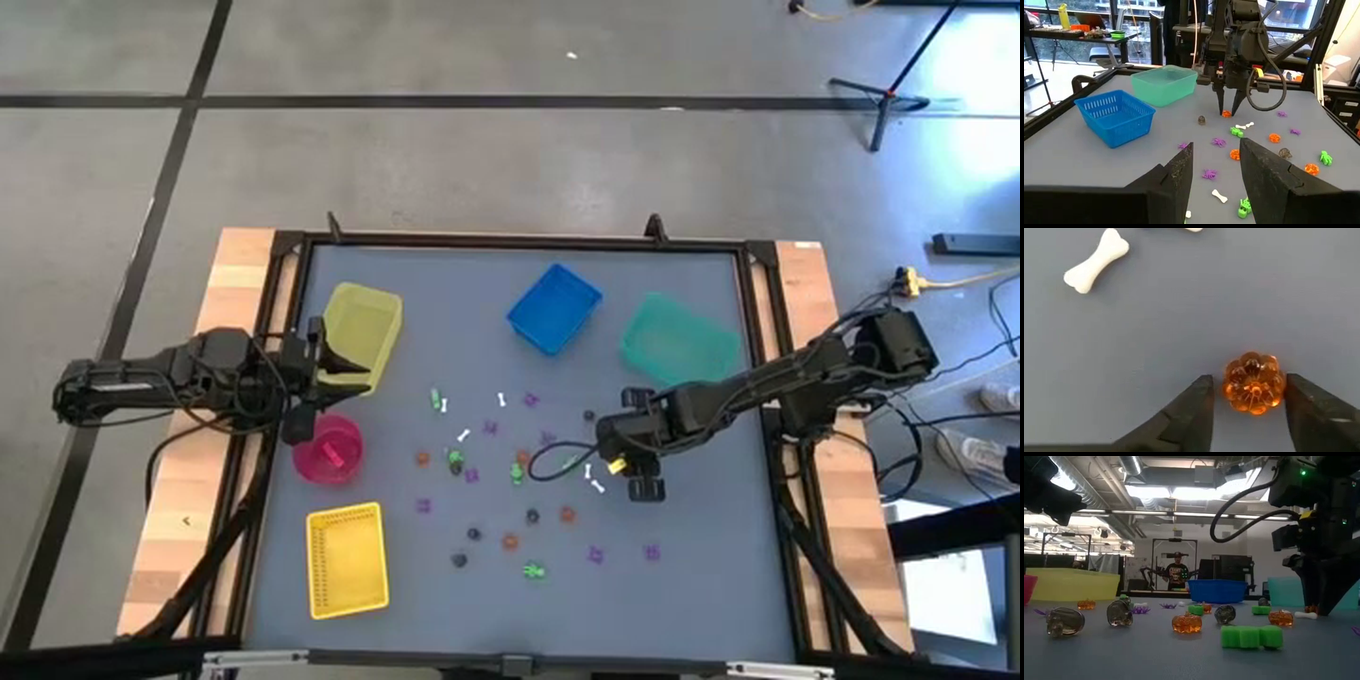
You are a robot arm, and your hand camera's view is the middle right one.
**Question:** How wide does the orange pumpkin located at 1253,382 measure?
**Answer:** 2.2cm

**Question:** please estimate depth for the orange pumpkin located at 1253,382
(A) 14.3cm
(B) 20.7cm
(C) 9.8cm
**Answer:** C

